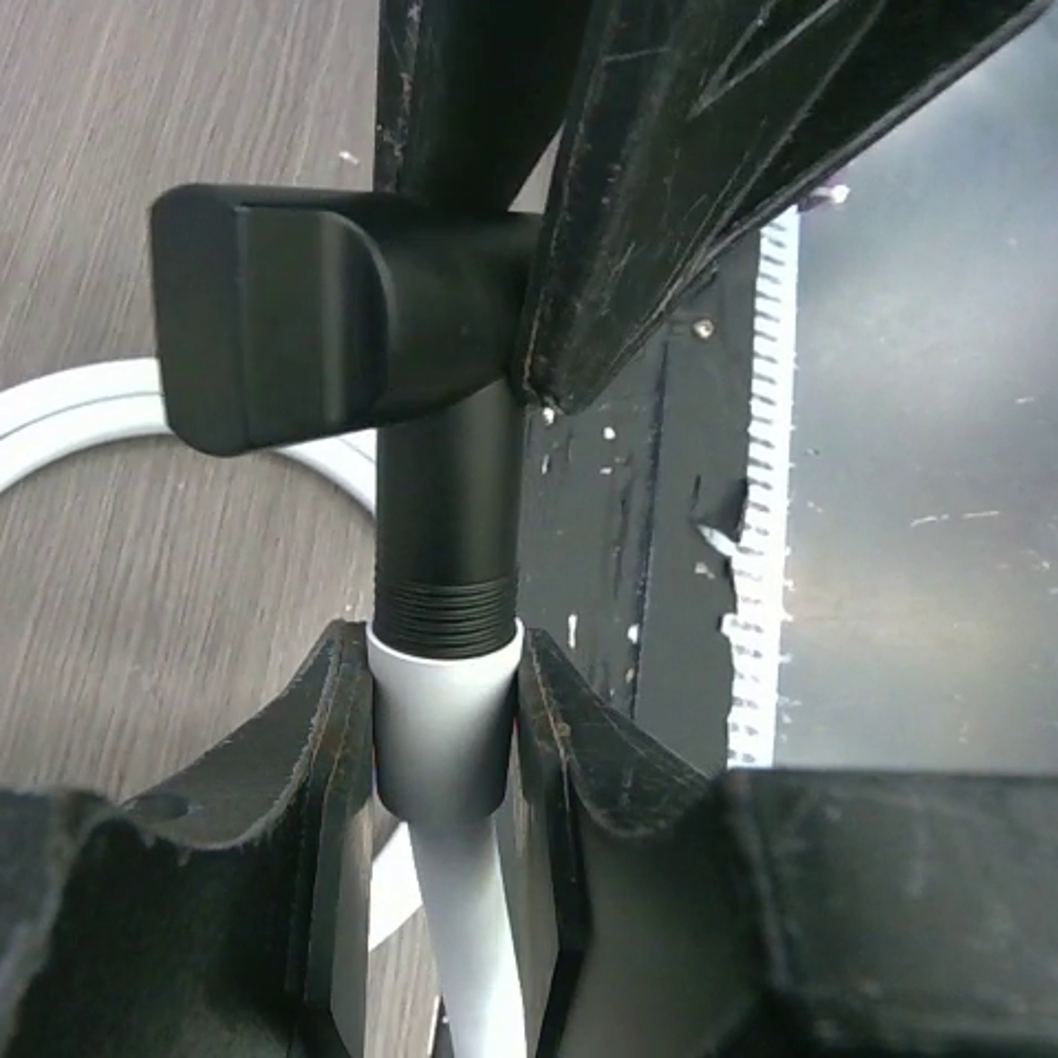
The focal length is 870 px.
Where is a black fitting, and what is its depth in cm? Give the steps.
Position in the image: (448, 463)
Edge pixels: (444, 658), (451, 407)
Size in pixels = √((451 - 444)² + (658 - 407)²) = 251 px
True size ≈ 3.3 cm
Depth = focal length × true size / size in pixels = 870 × 3.3 / 251 = 11.4 cm
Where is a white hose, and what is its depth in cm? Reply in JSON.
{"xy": [67, 413], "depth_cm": 29.3}
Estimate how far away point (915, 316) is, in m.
0.445
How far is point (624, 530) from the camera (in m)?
0.362
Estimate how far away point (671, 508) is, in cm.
37.0
